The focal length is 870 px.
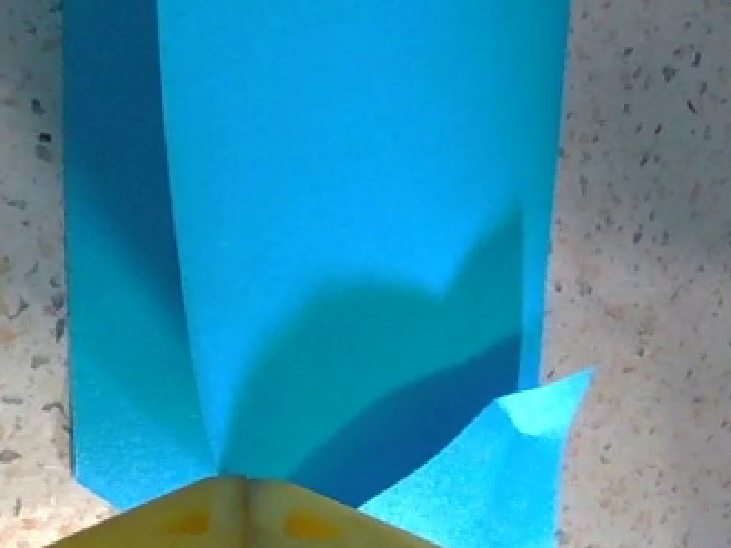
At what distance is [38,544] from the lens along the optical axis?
0.120 m

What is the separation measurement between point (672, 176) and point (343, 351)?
10.2 cm

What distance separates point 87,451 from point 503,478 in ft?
0.264

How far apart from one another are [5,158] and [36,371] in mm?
30

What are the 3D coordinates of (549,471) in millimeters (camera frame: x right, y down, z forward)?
(36, 39, 183)

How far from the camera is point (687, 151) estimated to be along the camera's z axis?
0.199 m

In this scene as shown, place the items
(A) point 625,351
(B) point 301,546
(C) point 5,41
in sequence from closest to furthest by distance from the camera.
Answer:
(B) point 301,546 → (C) point 5,41 → (A) point 625,351

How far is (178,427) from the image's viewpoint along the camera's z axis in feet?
0.378

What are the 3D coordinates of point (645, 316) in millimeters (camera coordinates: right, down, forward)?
(61, 9, 203)

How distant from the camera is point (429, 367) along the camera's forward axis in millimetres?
147

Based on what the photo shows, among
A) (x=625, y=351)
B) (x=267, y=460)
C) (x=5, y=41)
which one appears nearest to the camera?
(x=5, y=41)

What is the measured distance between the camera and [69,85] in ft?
0.345

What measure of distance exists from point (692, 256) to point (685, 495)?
0.206 ft

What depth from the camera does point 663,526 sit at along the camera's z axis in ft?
0.749

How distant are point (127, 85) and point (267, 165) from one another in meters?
0.022

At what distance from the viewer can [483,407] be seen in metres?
0.163

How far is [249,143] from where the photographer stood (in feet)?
0.360

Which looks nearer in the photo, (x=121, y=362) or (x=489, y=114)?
(x=121, y=362)

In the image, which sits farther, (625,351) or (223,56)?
(625,351)

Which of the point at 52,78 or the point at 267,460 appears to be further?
the point at 267,460

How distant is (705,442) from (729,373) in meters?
0.018

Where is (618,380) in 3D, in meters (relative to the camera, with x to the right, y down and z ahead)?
(0.055, 0.023, 0.202)

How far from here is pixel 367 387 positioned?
0.449 ft
